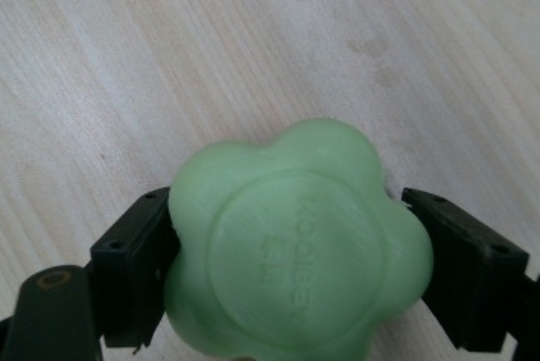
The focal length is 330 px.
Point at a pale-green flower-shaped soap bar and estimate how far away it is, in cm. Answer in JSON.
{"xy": [303, 264], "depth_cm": 6.2}
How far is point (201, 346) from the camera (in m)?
0.07
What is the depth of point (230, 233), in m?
0.06
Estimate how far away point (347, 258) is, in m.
0.06
